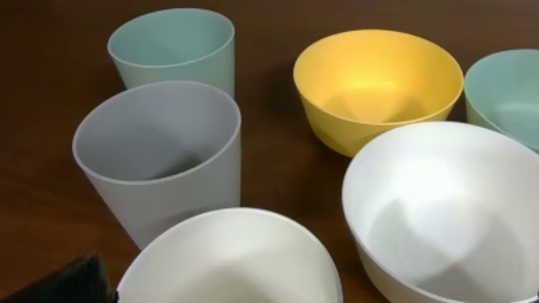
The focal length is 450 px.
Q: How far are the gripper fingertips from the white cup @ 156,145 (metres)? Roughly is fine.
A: 0.19 metres
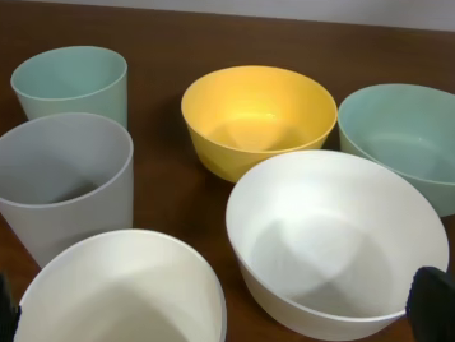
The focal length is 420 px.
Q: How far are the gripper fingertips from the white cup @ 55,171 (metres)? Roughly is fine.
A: 0.19 metres
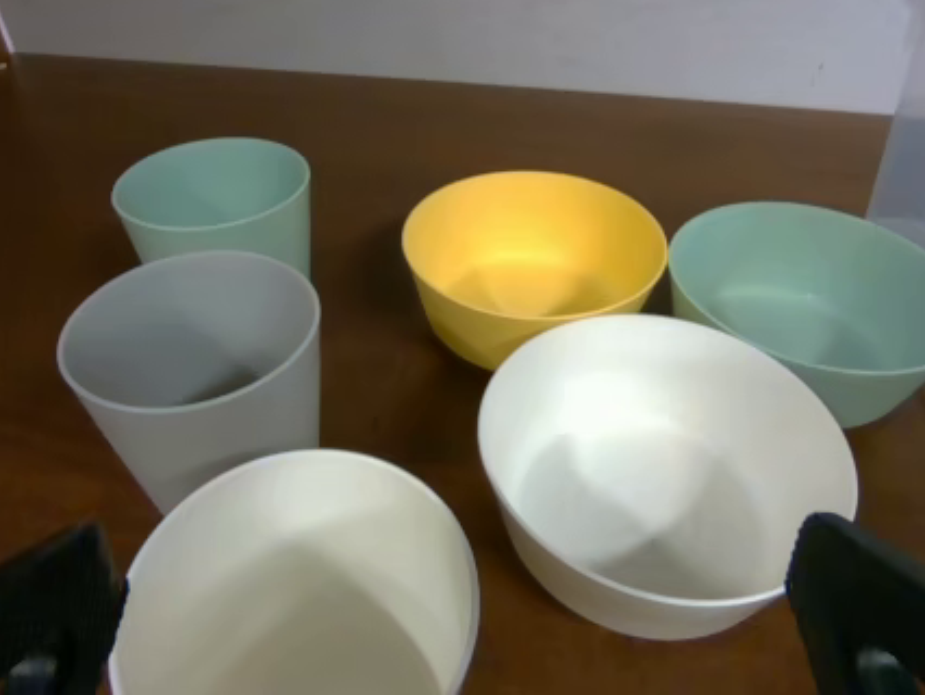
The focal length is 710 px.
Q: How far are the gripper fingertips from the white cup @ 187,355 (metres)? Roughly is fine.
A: 0.19 metres
